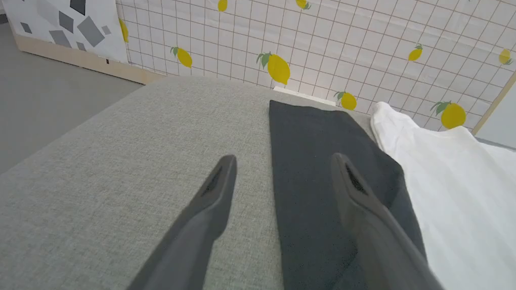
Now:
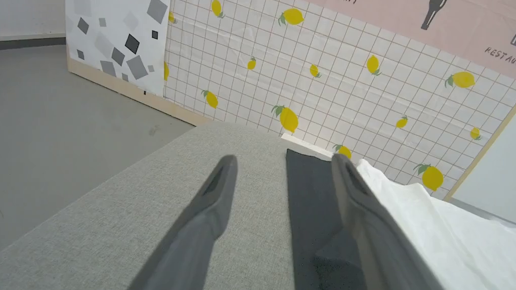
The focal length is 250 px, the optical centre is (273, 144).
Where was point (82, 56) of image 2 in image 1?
[28, 30]
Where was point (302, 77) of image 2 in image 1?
[288, 11]
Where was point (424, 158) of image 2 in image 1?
[443, 95]
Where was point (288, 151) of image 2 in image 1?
[272, 102]
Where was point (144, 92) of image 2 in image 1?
[107, 60]
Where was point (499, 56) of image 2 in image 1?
out of view
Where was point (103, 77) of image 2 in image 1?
[57, 50]
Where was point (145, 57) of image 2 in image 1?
[97, 17]
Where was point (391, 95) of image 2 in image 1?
[400, 20]
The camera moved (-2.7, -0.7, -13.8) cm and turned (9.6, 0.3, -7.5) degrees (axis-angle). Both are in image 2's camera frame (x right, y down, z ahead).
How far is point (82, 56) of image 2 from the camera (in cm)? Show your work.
In image 1: (28, 30)
Lens distortion: too large to triangulate
Depth: about 117.5 cm
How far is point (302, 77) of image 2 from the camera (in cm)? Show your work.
In image 1: (288, 11)
Lens distortion: small
With the camera's turn undone = (288, 11) rotated by (-9.6, -0.3, 7.5) degrees = (299, 63)
Parallax in y = 63 - 77 = -14 px
Pixels from centre = 63 - 144 = -81 px
Depth = (focal length * move down - pixels from centre * move ahead) / parallax = (250 * (-0.7) - (-81) * (-13.8)) / (-14) = (-175 - 1117.8) / (-14) = -1292.8 / (-14) = 92.3 cm
